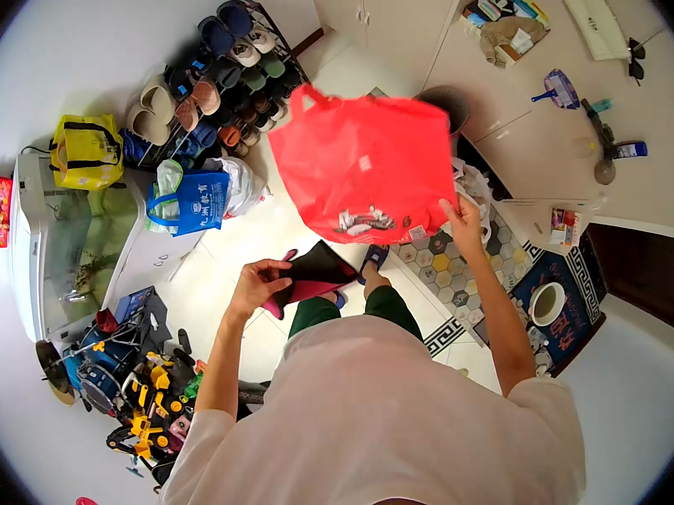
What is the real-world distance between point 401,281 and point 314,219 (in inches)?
40.76

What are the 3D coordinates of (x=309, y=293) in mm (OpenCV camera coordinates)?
(-61, 89, 562)

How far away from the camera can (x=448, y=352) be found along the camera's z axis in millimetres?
1418

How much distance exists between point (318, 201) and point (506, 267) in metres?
1.382

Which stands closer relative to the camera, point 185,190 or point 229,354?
point 229,354

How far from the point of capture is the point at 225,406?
1.129 feet

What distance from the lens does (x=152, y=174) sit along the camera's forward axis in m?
0.849

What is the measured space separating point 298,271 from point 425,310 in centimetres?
113.6

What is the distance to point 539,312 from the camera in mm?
1190

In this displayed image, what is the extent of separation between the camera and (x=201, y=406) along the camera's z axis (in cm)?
32.8

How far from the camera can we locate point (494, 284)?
37.9 cm

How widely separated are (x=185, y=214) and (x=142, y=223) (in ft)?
0.668

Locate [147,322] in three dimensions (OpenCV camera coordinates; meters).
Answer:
(-1.630, 0.616, 1.724)

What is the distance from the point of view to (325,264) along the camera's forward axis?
605 mm

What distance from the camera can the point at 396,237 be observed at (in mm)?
484

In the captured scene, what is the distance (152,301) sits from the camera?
1730 mm

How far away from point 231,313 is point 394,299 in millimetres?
485

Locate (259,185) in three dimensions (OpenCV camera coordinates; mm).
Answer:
(-434, -372, 1375)

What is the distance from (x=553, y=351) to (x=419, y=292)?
1.190 meters
